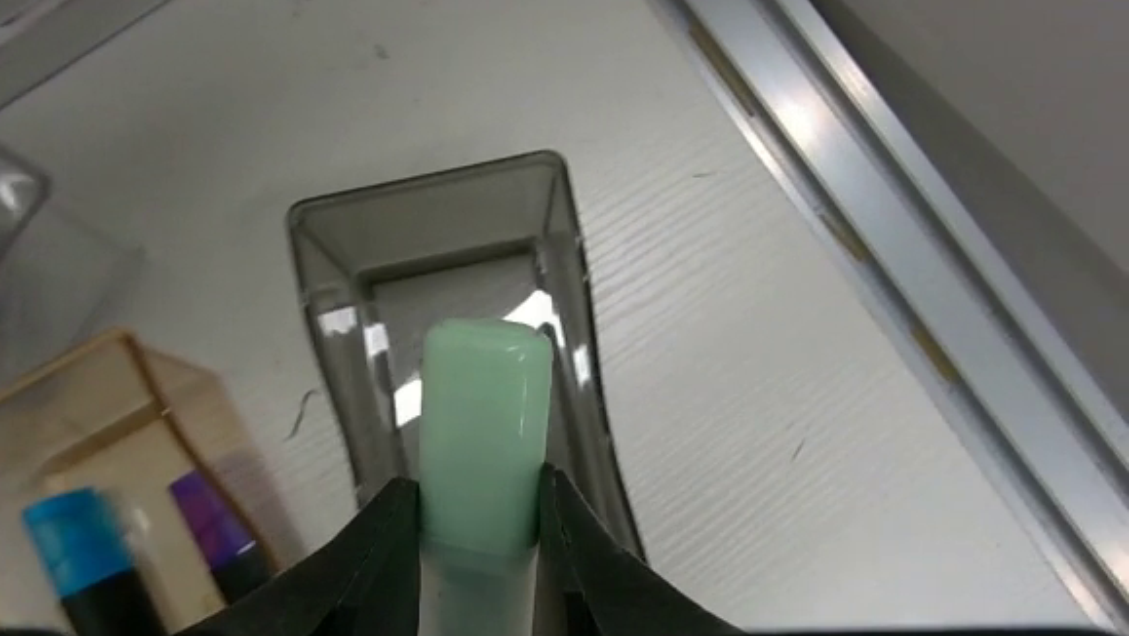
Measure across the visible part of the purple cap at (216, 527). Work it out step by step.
Physical size ≈ 3.1 cm
Opposite edges: (185, 477), (234, 556)
Size in pixels = sqrt((234 - 185)^2 + (556 - 477)^2) = 93 px
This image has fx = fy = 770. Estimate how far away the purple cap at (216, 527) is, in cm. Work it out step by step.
Distance = focal length * physical size / size in pixels = 770 * 3.1 / 93 = 25.7 cm
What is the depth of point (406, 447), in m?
0.271
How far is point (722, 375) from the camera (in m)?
0.274
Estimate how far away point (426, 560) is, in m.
0.144
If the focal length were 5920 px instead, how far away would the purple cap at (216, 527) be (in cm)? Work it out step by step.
Distance = focal length * physical size / size in pixels = 5920 * 3.1 / 93 = 197.3 cm
